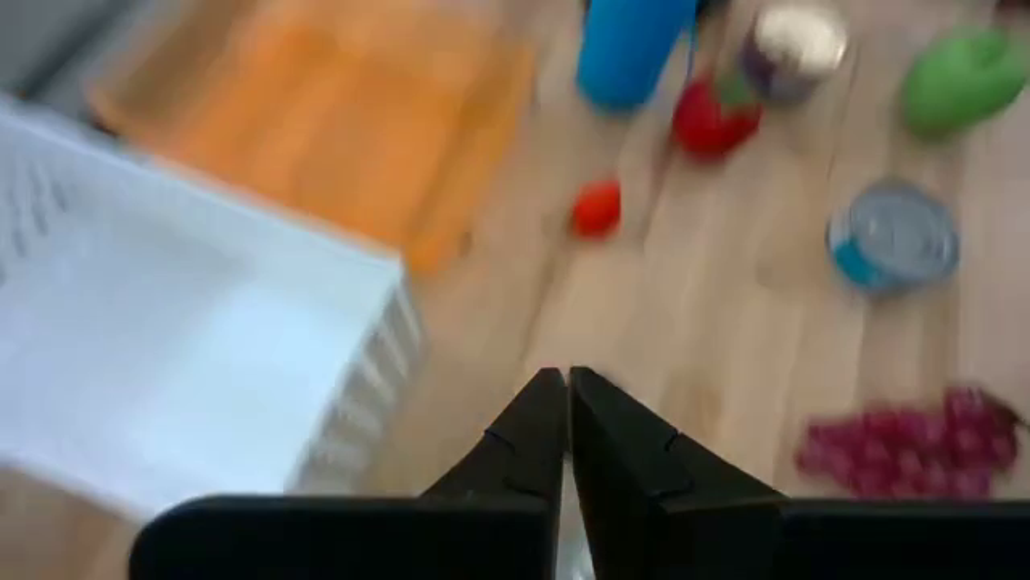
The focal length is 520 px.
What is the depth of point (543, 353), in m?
0.368
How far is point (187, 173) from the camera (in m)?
0.393
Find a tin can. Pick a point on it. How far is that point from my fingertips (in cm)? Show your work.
Where the fingertips would meet: pixel (567, 386), depth ≈ 11.0 cm
Tin can: pixel (892, 236), depth ≈ 39.1 cm
Forward = object depth − fingertip depth = 39.1 − 11.0 = 28.1 cm
Right of the fingertips ≈ 27.3 cm
Down from the fingertips ≈ -6.3 cm
Total distance = √(forward² + right² + down²) = √(28.1² + 27.3² + (-6.3)²) = 39.7 cm
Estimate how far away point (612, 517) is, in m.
0.075
